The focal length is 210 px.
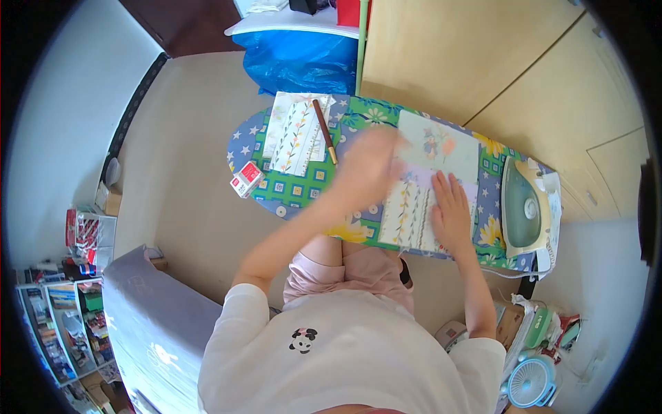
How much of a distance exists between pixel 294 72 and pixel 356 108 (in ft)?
1.387

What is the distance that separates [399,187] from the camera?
0.385 meters

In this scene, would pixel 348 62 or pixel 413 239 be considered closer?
pixel 413 239

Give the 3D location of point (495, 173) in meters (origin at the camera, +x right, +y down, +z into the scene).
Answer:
(0.389, -0.090, 0.384)

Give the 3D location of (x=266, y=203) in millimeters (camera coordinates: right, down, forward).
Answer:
(-119, -16, 380)

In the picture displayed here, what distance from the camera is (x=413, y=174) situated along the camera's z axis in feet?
1.268

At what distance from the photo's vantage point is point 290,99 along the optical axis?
387 millimetres

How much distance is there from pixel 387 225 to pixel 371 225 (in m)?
0.029

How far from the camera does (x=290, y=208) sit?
15.08 inches

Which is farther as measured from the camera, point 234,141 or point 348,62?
point 348,62

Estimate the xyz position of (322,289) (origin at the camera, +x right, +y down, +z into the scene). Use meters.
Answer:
(-0.022, 0.193, 0.502)

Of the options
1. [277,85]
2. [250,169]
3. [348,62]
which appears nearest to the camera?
[250,169]

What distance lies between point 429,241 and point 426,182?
116mm

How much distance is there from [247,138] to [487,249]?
1.853 feet

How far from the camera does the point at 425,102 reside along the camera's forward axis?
43.7 cm

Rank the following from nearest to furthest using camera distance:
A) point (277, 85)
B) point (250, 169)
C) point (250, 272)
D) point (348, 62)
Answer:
point (250, 272), point (250, 169), point (348, 62), point (277, 85)

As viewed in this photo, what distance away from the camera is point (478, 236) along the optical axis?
37.8 cm

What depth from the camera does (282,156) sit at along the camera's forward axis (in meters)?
0.386

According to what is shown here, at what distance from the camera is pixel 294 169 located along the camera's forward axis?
38.7 cm

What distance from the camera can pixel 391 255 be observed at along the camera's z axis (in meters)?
0.723

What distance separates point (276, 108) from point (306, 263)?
1.167 feet

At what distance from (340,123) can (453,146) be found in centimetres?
25.0

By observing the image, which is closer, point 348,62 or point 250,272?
point 250,272
